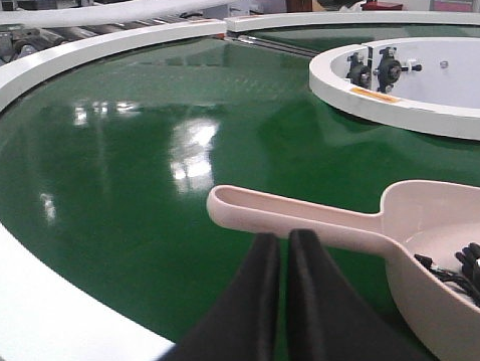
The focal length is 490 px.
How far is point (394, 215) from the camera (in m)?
0.399
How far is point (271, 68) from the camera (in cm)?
104.3
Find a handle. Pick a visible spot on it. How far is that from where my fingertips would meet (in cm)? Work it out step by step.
Where the fingertips would meet: at (283, 264), depth ≈ 12.0 cm
Handle: at (237, 207), depth ≈ 30.5 cm
Forward = object depth - fingertip depth = 30.5 - 12.0 = 18.5 cm
Right of the fingertips ≈ -2.8 cm
Down from the fingertips ≈ 1.1 cm
Straight-line distance = √(forward² + right² + down²) = √(18.5² + (-2.8)² + 1.1²) = 18.7 cm
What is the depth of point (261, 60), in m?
1.118
